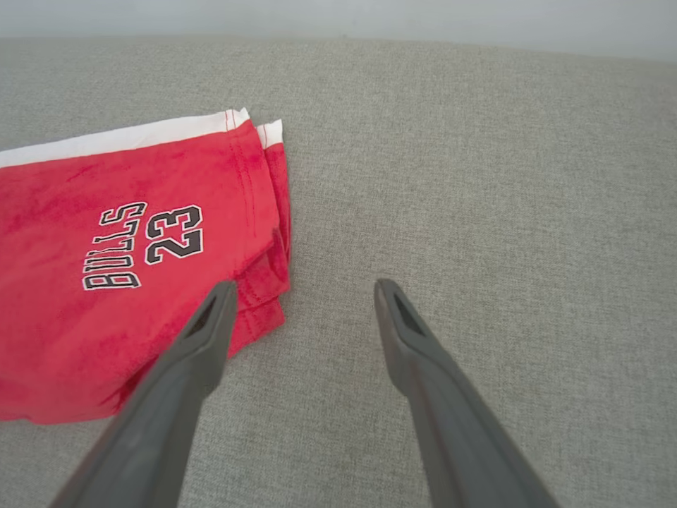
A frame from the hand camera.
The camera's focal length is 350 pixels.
Question: Measure how far pixel (57, 449) and pixel (247, 399) are from each other.
A) 0.21 m B) 0.10 m C) 0.04 m D) 0.02 m
Answer: B)

Question: Find the distance between pixel (362, 45) and the camera.
A) 0.28 m B) 0.42 m
Answer: A)

Question: Next, the distance between pixel (362, 45) and pixel (249, 334).
A) 0.09 m B) 0.25 m C) 0.15 m
Answer: B)

Question: When you look at this picture and think about how far things are from the camera, which would you say is nearer, pixel (625, 22) or pixel (247, 399)?
A) pixel (247, 399) B) pixel (625, 22)
Answer: A)

Question: Depth reading at pixel (51, 269)?
A) 0.31 m B) 0.59 m C) 0.16 m
Answer: C)

Question: Tell me how far into the scene pixel (249, 334) sits, measured from the camera.
A) 0.25 m B) 0.17 m C) 0.11 m D) 0.08 m
Answer: B)

Question: Straight-line distance, pixel (625, 22) to pixel (51, 269)?
A) 0.33 m B) 0.54 m
Answer: B)

